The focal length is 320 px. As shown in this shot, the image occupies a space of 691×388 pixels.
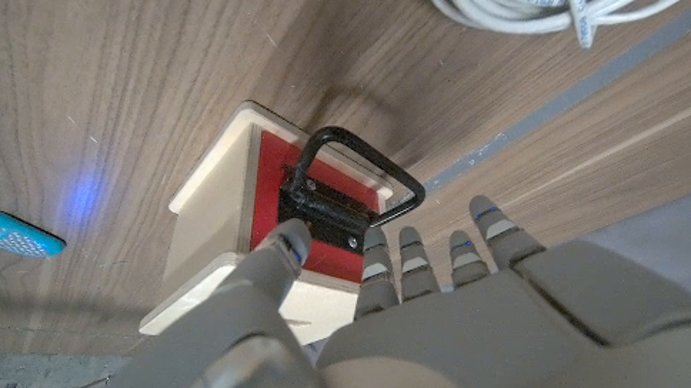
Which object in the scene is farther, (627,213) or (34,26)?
(627,213)

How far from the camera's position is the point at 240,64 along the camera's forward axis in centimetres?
20.0

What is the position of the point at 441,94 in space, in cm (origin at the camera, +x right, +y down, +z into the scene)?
(6.8, -6.3, 22.0)

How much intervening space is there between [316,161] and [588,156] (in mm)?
248

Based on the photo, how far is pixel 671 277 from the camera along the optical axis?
31.6 centimetres

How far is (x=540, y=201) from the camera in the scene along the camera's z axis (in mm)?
334

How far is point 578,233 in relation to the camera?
0.405m

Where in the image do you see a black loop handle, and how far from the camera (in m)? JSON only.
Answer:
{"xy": [360, 180], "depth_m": 0.279}

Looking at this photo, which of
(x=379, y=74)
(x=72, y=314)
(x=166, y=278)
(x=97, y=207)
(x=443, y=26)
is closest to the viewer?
(x=443, y=26)

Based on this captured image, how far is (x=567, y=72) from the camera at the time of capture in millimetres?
206

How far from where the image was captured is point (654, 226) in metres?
0.350

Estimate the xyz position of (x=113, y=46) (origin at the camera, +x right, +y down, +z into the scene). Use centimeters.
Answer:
(-12.3, -7.2, 19.1)

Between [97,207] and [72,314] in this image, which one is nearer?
[97,207]

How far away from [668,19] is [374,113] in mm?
184

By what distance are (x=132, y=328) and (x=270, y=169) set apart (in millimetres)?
600

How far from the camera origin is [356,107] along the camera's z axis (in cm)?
22.6

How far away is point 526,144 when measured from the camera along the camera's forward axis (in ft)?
0.861

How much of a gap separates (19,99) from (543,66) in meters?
0.325
